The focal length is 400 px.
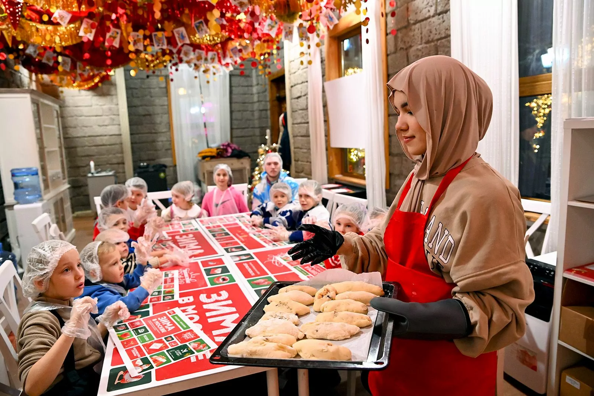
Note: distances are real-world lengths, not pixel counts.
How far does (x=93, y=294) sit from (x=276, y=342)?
3.77ft

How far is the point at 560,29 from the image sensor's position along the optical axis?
7.18ft

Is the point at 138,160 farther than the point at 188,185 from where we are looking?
Yes

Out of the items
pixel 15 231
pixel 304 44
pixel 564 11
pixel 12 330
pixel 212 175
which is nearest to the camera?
pixel 12 330

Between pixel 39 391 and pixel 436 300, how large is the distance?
4.28ft

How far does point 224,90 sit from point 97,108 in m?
2.55

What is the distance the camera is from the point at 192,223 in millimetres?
3746

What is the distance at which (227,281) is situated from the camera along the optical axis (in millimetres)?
2127

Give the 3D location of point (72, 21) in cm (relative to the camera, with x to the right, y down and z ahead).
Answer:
(-202, -159, 359)

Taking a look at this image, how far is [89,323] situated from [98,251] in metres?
0.46

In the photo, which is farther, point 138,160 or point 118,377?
point 138,160

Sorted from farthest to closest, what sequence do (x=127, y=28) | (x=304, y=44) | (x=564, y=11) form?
(x=304, y=44) → (x=127, y=28) → (x=564, y=11)

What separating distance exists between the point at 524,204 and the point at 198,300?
2193mm

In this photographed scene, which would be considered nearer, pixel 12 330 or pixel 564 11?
pixel 12 330

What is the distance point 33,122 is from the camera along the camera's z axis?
508 cm

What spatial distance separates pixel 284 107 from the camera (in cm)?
810

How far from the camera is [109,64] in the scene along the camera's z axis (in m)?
4.68

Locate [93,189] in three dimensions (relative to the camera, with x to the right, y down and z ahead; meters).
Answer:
(-3.83, -0.17, 7.53)

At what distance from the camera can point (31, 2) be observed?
302 cm

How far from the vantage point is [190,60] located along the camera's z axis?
482cm

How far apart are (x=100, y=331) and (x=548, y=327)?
84.4 inches

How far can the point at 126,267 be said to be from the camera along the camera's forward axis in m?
2.34

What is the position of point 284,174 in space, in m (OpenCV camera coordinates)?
(-0.15, -0.28, 4.66)
